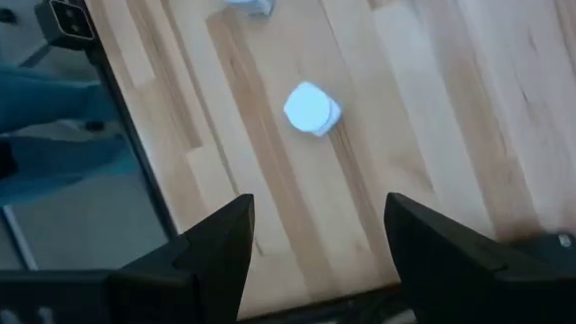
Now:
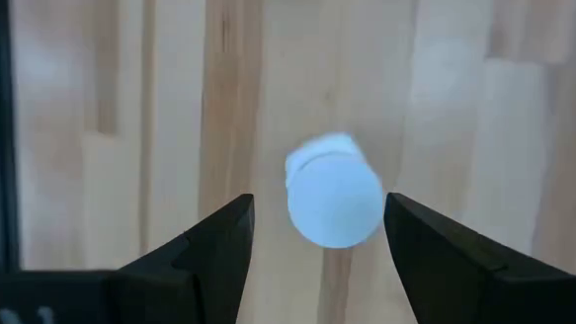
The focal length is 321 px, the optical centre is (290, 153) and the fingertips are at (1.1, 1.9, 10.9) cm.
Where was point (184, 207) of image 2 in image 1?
[250, 163]
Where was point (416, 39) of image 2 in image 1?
[331, 22]
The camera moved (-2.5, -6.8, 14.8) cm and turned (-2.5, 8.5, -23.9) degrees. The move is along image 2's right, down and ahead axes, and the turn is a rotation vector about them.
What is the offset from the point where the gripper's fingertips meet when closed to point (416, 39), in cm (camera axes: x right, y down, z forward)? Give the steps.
Same point in image 1: (331, 22)
Lens distortion: small
Without the rotation = (331, 22) rotated by (2.5, -8.5, 23.9) degrees = (337, 27)
Parallax in x = 337 − 416 = -79 px
Pixels from centre = 337 − 290 = 47 px
Depth = (focal length × move right − pixels from centre × move ahead) / parallax = (321 × (-2.5) − 47 × 14.8) / (-79) = (-802.5 − 695.6) / (-79) = -1498.1 / (-79) = 19.0 cm
Right of the camera ≈ 7.5 cm
Down from the camera ≈ -6.9 cm
From the fingertips = (right, down, depth) − fingertips = (7.5, -6.9, 19.0) − (1.1, 1.9, 10.9) = (6.4, -8.8, 8.1) cm
Would the fingertips close on that exact spot? no
